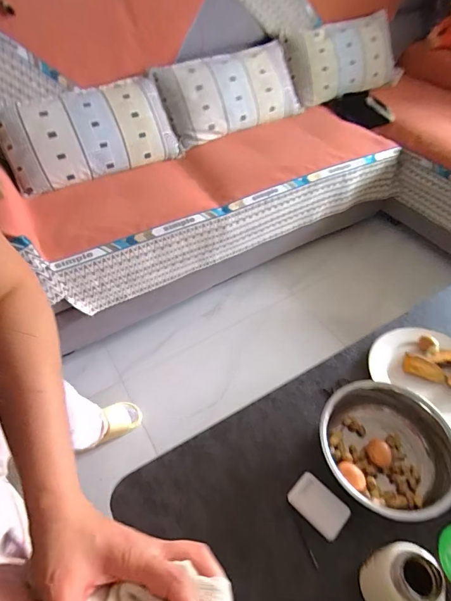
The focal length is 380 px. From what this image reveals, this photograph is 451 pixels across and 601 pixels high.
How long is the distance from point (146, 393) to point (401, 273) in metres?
1.234

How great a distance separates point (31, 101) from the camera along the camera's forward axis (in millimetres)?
1307

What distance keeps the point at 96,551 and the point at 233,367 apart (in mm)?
1163

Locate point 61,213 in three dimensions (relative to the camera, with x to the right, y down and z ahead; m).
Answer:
(-0.585, -0.310, 1.336)

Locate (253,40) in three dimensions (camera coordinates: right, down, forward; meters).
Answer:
(0.120, -1.128, 1.629)

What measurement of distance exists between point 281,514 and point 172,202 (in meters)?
1.073

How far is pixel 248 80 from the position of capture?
153.6 cm

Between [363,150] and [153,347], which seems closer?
[153,347]

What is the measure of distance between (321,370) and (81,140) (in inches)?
44.89

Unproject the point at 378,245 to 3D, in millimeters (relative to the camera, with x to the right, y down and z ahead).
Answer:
(746, -267, 1832)

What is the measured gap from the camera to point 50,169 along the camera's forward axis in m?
1.318

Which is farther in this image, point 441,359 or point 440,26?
point 440,26

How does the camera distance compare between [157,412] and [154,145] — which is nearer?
[157,412]

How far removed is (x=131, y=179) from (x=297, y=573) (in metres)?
1.297

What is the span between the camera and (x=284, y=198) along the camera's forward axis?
148.6 centimetres

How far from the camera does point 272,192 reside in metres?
1.447

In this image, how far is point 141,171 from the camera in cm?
141.9

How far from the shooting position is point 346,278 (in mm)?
1752

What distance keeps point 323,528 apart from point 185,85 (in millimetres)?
1496

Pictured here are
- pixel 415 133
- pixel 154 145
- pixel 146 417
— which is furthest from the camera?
pixel 415 133

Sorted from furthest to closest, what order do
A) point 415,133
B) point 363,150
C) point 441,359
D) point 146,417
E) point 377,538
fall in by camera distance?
point 415,133 > point 363,150 > point 146,417 > point 441,359 > point 377,538

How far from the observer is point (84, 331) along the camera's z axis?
4.389 feet

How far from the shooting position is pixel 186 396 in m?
1.334
